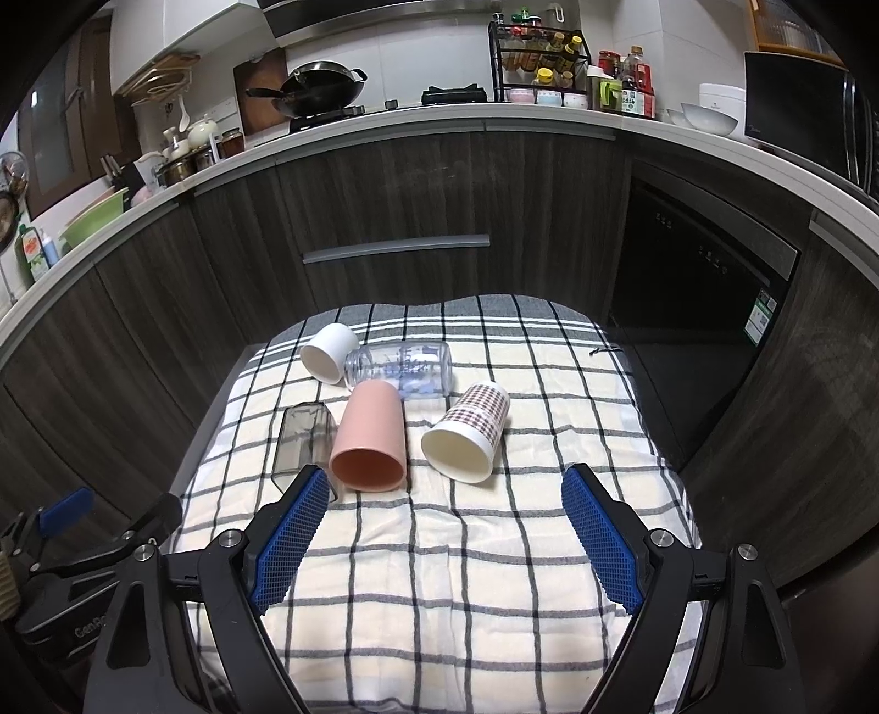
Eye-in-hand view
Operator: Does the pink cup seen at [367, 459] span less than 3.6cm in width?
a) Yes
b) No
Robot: b
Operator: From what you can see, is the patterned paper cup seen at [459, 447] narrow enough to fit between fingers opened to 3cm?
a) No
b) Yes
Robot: a
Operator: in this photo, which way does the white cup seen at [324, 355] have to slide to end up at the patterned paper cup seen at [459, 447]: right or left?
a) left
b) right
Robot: b
